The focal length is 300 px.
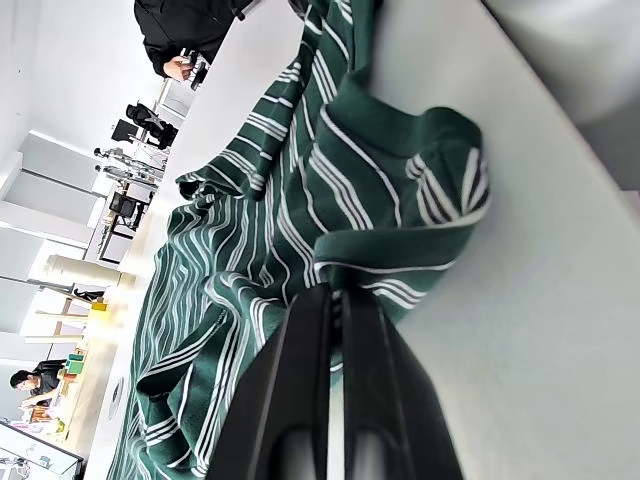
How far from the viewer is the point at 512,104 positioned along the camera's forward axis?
0.314 feet

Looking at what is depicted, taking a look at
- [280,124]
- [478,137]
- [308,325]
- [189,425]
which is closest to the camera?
[308,325]

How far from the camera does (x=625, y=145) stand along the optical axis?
74 millimetres

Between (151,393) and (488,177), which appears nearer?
(488,177)

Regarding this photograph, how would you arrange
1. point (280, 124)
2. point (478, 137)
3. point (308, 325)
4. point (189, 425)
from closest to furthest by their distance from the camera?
point (308, 325) → point (478, 137) → point (189, 425) → point (280, 124)

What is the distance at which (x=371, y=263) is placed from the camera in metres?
0.09

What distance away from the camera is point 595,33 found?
0.280 feet

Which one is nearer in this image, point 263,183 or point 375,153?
point 375,153

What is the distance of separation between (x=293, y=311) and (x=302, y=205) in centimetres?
8.6

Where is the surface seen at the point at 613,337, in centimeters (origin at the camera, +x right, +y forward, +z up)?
(6.1, 6.5, -1.7)

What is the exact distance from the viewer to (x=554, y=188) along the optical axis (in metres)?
0.08

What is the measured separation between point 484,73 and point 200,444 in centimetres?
19.7

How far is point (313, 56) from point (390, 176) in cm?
13.9

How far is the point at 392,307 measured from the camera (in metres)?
0.09

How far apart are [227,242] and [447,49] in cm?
17.9

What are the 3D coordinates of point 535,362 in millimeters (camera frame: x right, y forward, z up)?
(50, 74, -25)

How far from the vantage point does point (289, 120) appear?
0.679 ft

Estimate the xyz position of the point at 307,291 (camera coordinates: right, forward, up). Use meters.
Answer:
(-0.005, 0.083, -0.008)

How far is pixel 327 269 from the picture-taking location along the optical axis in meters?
0.09

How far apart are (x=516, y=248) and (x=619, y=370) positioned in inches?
1.36

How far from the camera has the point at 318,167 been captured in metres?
0.14

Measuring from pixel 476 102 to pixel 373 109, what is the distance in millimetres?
40

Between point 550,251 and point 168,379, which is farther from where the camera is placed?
point 168,379
